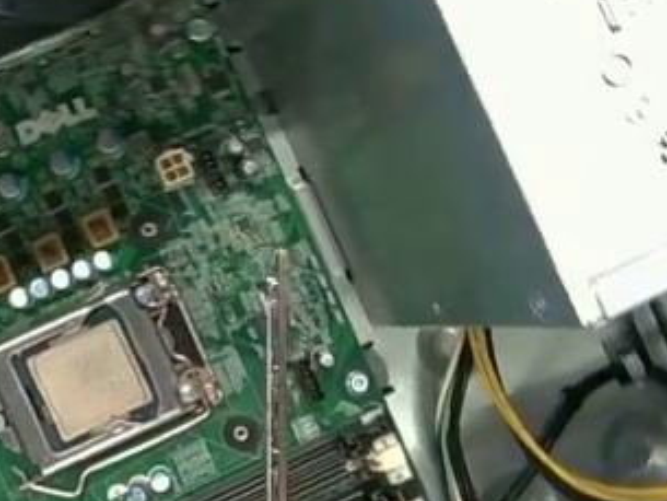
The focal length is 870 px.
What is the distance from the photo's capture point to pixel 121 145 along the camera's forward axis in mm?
283

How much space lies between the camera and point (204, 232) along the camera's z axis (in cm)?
29.3

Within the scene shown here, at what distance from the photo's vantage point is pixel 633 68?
0.170 meters

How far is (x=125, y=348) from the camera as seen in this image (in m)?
0.278

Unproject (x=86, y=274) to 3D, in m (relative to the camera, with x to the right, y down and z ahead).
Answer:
(-0.081, 0.008, 0.276)

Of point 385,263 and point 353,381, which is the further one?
point 353,381

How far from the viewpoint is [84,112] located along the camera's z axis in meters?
0.288

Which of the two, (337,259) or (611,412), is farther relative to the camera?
(611,412)

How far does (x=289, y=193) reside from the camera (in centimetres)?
30.1

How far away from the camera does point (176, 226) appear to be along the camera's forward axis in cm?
29.1

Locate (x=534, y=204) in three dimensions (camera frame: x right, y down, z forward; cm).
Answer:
(3.6, -0.8, 16.4)

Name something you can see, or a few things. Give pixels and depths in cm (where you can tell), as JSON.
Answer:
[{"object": "ram", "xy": [274, 438]}, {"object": "silver power supply", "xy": [558, 22], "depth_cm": 16.8}, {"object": "socket", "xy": [90, 388], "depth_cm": 27.4}]

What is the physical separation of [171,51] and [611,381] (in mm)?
199

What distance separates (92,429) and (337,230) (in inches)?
4.21

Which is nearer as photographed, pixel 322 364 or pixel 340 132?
pixel 340 132

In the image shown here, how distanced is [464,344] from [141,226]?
11.6 cm

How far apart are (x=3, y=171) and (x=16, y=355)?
6.2 centimetres

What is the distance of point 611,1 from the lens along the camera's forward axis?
0.171m
